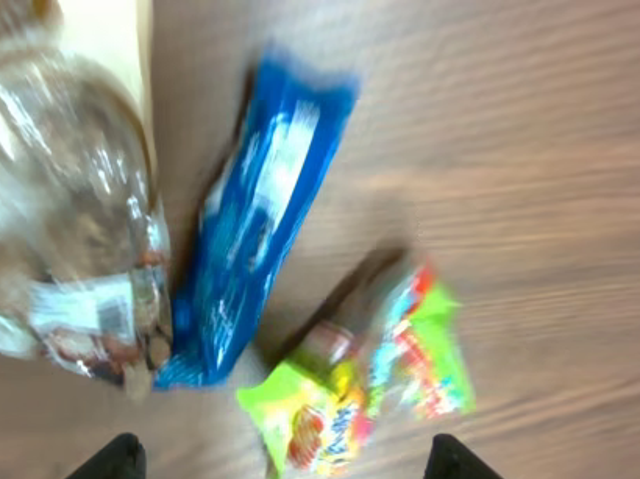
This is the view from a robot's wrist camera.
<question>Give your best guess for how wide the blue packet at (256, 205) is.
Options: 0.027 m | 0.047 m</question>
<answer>0.047 m</answer>
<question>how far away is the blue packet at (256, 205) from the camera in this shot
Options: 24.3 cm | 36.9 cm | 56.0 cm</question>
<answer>24.3 cm</answer>
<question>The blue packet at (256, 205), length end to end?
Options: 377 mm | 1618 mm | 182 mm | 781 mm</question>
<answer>182 mm</answer>
